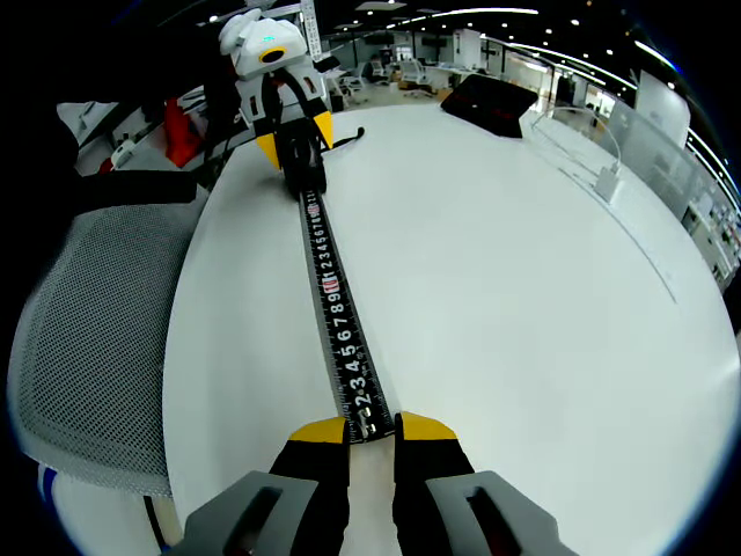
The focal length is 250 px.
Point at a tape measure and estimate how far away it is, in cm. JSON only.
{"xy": [359, 393], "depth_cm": 12.5}
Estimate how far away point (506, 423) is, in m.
0.116
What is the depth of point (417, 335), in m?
0.155
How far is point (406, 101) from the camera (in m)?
2.539
